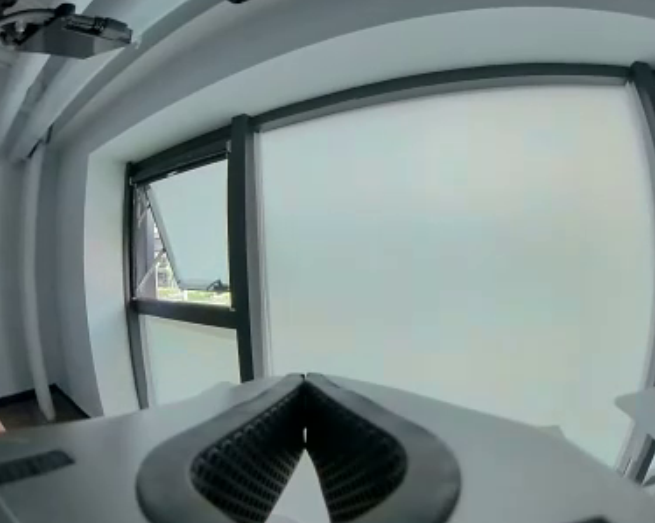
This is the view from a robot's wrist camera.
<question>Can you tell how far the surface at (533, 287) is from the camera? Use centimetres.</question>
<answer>78.0 cm</answer>
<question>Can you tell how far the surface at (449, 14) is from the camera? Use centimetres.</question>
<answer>49.9 cm</answer>
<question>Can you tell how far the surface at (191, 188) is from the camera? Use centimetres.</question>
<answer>130.0 cm</answer>
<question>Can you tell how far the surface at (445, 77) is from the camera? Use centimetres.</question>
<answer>76.5 cm</answer>
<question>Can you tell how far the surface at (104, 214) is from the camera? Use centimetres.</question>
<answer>118.9 cm</answer>
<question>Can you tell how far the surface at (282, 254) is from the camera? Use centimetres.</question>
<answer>107.2 cm</answer>
